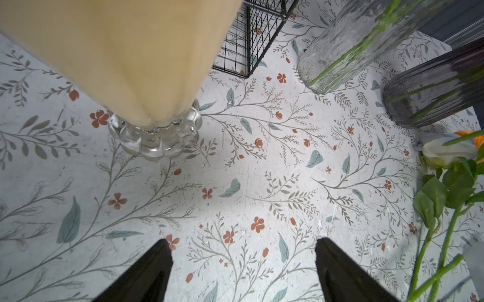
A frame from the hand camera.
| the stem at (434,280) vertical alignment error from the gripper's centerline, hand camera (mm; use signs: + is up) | -169 |
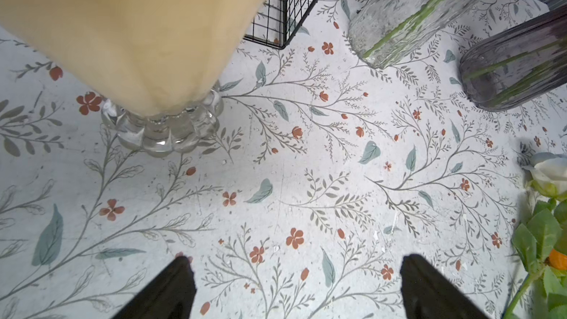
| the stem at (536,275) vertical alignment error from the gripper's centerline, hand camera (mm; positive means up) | -189 |
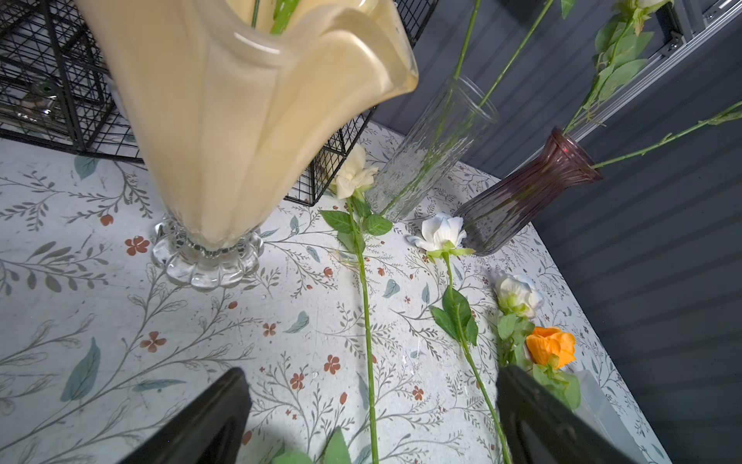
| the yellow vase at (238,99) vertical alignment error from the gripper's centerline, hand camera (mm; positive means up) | 86 |
